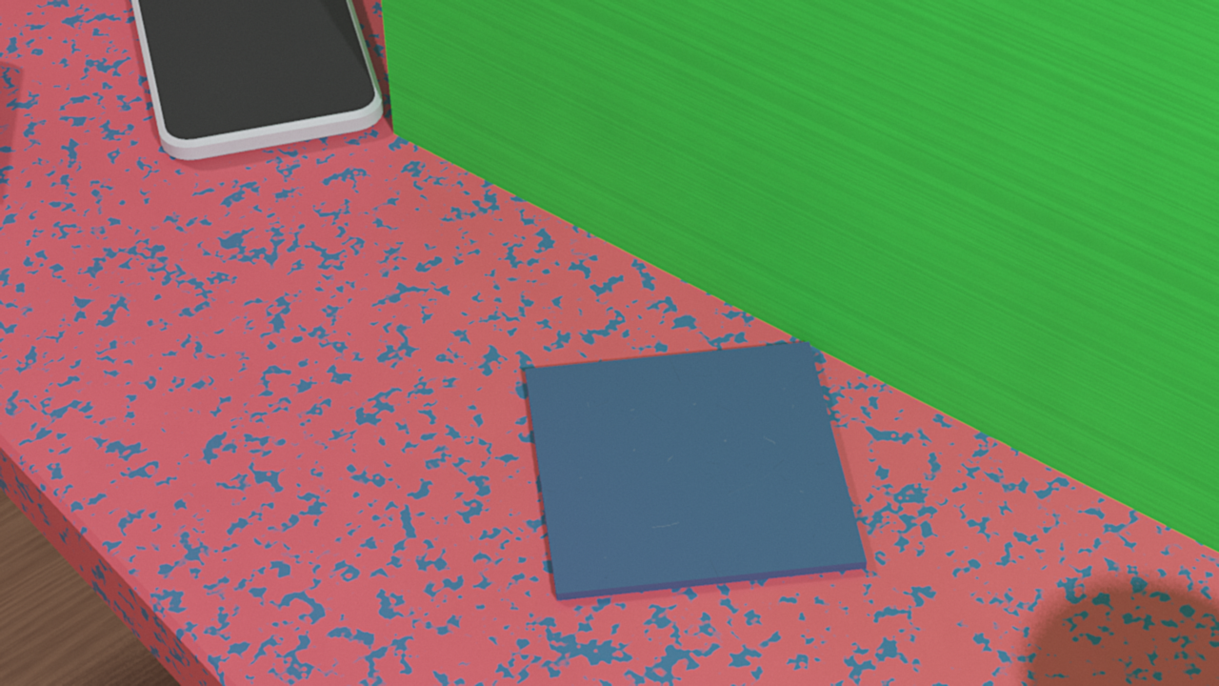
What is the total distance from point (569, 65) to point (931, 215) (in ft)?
0.398

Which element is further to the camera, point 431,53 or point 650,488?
point 431,53

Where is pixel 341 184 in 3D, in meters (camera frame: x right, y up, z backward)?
(-0.084, 0.050, -0.729)

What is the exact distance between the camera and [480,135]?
0.718 m

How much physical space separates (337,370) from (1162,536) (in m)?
0.236

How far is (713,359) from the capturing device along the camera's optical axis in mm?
670

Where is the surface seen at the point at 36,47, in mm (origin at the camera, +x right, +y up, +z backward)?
(-192, 99, -780)

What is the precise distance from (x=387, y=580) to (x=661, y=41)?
165 mm

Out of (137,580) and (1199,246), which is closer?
(1199,246)

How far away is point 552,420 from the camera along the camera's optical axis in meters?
0.653

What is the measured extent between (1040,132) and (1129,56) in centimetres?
3.8

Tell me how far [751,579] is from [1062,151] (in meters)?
0.139

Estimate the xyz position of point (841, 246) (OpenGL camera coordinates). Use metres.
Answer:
(0.064, 0.027, -0.644)

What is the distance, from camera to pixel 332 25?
773mm

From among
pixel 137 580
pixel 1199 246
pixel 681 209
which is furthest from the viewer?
pixel 681 209

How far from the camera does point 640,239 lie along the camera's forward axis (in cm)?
69.9

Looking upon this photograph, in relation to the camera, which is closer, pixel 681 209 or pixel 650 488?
pixel 650 488

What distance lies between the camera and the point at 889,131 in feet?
1.986

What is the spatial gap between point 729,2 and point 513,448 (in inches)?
5.42

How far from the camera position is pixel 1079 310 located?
0.601 m

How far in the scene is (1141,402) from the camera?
1.990 feet

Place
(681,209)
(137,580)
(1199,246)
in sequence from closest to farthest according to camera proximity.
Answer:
(1199,246), (137,580), (681,209)

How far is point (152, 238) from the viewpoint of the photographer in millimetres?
712
